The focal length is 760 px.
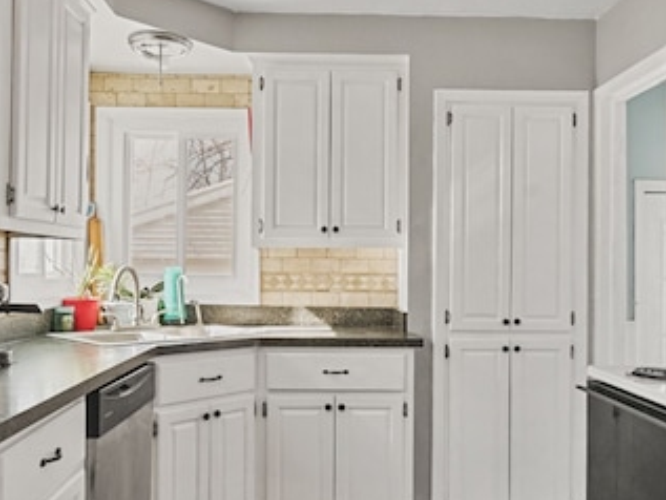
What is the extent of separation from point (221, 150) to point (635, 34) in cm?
217

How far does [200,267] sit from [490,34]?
77.0 inches

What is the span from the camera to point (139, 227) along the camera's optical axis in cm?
417

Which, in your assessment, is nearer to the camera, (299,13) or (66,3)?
(66,3)

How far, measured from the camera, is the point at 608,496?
2.31m

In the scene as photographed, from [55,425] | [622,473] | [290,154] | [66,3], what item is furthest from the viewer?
[290,154]

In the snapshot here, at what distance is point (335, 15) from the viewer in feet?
12.4

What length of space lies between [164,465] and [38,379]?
43.8 inches

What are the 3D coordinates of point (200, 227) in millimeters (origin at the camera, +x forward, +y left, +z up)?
(4175, 732, 122)

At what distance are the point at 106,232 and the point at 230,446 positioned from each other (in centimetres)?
148

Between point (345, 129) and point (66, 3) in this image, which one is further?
point (345, 129)

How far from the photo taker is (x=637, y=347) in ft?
15.1

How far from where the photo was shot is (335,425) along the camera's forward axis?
11.5 ft

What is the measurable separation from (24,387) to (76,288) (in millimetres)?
1981

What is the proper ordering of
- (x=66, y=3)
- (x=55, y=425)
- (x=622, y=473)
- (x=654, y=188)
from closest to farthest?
(x=55, y=425)
(x=622, y=473)
(x=66, y=3)
(x=654, y=188)

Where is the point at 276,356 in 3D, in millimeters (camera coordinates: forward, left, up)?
(3485, 263, -489)

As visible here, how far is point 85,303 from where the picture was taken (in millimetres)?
3505

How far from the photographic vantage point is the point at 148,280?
13.5ft

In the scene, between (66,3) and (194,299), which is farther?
(194,299)

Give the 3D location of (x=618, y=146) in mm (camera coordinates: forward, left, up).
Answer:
(3705, -1397, 509)

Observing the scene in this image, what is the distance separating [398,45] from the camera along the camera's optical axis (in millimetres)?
3789

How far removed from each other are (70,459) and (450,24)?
280 cm

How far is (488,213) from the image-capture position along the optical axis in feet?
12.3
